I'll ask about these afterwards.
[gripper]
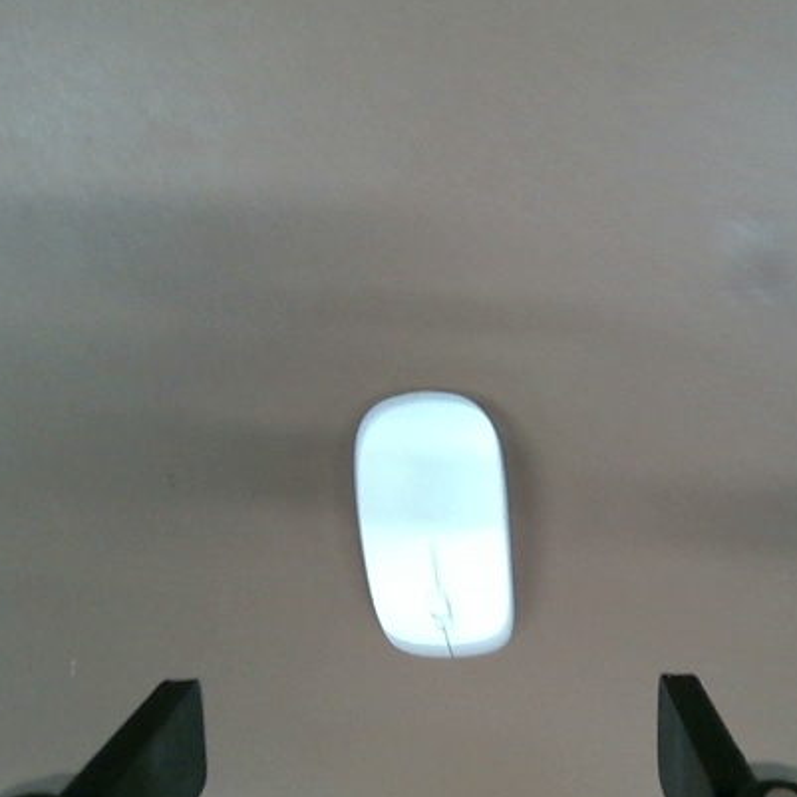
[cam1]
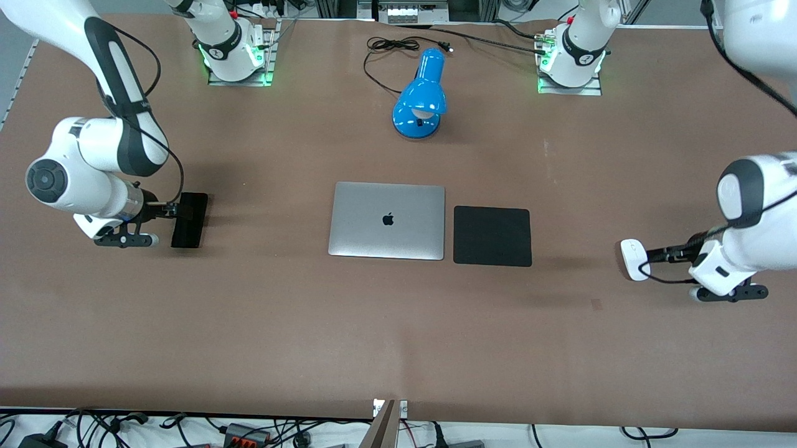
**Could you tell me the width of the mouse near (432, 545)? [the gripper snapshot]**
6.2 cm

